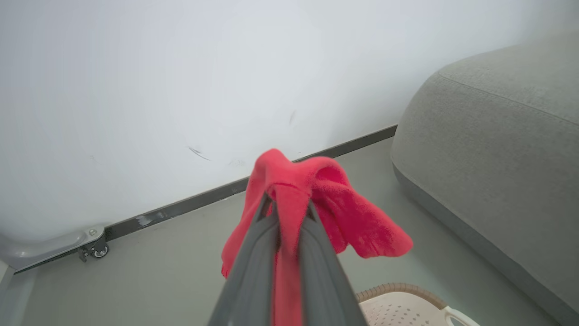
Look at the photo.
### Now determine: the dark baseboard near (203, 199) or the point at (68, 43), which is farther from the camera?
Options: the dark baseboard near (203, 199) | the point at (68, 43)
the dark baseboard near (203, 199)

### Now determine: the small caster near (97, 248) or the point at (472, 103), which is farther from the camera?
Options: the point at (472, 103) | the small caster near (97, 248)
the small caster near (97, 248)

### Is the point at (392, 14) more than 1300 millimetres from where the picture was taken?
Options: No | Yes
No

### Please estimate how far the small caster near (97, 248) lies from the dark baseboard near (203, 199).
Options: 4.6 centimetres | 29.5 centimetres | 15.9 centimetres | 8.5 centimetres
29.5 centimetres

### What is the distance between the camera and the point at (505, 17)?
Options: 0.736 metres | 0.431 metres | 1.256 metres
0.736 metres

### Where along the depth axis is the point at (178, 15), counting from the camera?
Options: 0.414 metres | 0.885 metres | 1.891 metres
0.414 metres

